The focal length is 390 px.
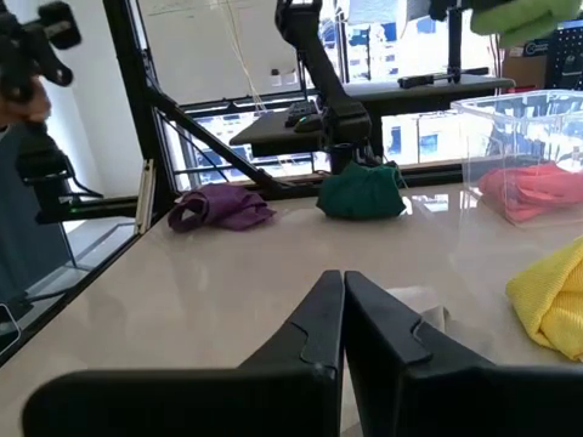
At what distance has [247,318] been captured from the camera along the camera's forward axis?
1.337 ft

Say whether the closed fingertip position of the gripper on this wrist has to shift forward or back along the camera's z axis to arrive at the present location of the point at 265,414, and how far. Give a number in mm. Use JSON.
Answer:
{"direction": "back", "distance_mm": 71}

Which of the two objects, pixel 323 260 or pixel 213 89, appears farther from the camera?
pixel 213 89

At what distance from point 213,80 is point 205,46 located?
0.26 meters

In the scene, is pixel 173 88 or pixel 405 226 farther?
pixel 173 88

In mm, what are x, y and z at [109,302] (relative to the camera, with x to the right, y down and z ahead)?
(-212, 99, 473)

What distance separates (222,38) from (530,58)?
2176 millimetres

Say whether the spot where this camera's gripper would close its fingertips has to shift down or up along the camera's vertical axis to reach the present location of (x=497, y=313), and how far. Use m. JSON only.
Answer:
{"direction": "down", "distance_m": 0.070}

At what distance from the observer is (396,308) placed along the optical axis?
0.264ft

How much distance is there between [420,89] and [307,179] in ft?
1.47

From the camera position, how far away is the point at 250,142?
1.13 meters

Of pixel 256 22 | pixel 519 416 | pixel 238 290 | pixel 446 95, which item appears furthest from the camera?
pixel 256 22

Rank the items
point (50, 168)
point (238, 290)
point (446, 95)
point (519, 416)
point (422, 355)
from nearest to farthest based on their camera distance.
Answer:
point (519, 416)
point (422, 355)
point (238, 290)
point (50, 168)
point (446, 95)

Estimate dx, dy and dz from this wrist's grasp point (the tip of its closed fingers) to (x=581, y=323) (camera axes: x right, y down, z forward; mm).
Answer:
(201, 59, 176)

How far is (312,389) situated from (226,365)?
0.33m

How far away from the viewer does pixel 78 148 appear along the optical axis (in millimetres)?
2978

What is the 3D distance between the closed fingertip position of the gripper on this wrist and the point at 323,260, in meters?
0.40

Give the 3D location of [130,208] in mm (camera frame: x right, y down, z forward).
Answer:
(-311, -20, 784)

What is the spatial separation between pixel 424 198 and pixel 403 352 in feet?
2.13

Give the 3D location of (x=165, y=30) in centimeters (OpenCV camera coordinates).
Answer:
(-98.6, -147.8, 317.6)

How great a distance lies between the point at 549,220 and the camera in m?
0.52

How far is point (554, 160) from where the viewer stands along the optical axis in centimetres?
50.0

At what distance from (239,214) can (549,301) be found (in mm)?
465

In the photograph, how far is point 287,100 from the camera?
323.1 cm

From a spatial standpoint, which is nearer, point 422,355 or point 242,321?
point 422,355

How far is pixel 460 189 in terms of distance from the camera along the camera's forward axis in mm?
690

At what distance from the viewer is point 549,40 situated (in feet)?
6.33
